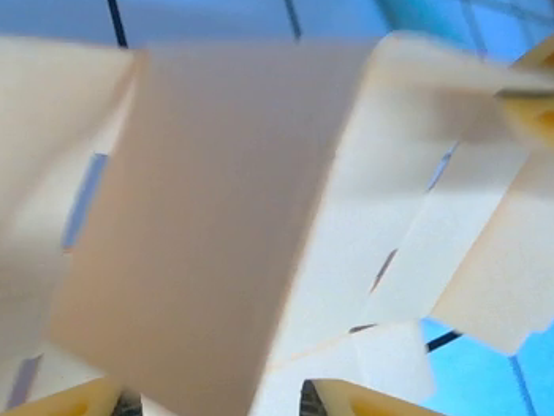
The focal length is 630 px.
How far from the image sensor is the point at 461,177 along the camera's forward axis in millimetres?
243

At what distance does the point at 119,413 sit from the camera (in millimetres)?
80

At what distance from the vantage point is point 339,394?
0.281 feet

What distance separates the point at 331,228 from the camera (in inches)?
9.21

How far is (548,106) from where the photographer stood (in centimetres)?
15.5

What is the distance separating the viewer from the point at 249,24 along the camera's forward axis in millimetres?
259

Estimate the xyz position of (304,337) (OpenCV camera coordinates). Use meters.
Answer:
(0.009, 0.046, 0.229)

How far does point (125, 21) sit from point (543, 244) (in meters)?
0.18

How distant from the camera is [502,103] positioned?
0.16 m

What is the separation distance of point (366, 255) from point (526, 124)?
0.10 m

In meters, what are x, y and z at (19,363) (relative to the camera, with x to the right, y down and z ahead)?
(-0.063, 0.038, 0.150)

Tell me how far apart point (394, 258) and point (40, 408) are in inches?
7.66

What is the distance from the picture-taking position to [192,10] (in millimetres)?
236

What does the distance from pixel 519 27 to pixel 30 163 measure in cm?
44.6

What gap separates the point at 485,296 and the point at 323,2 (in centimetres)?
15.5

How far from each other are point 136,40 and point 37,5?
1.45 inches

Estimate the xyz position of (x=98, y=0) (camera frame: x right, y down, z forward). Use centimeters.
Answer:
(-6.0, -7.0, 20.3)

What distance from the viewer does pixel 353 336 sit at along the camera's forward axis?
0.813 feet
